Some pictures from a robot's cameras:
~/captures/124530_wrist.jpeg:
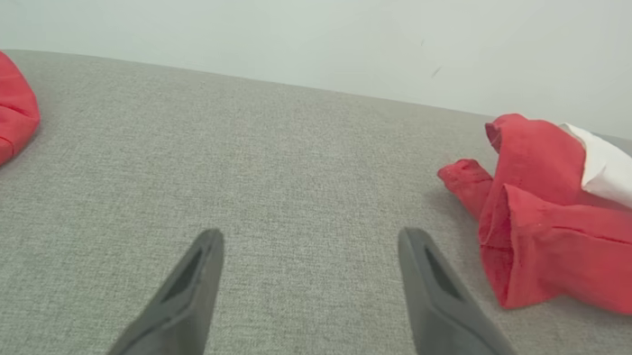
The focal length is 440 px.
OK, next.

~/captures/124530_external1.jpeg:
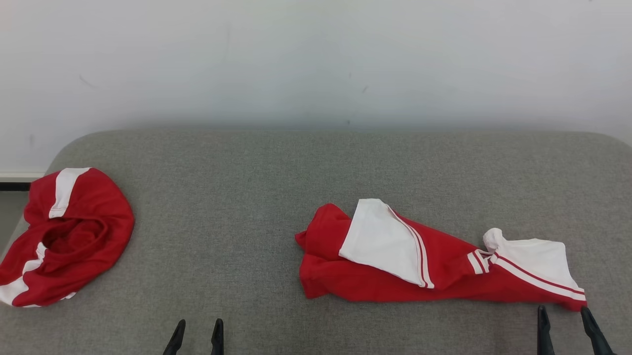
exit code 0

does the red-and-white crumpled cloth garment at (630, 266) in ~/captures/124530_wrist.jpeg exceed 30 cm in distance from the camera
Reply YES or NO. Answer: NO
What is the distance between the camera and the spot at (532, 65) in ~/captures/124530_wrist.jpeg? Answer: Maybe 66.7 cm.
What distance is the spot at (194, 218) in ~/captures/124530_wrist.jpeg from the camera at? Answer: About 24.2 cm.
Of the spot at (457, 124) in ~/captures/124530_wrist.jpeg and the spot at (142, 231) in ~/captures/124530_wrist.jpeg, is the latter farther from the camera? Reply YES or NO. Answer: NO
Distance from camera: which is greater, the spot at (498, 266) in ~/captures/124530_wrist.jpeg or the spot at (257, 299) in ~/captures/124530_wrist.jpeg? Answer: The spot at (498, 266) in ~/captures/124530_wrist.jpeg is deeper.
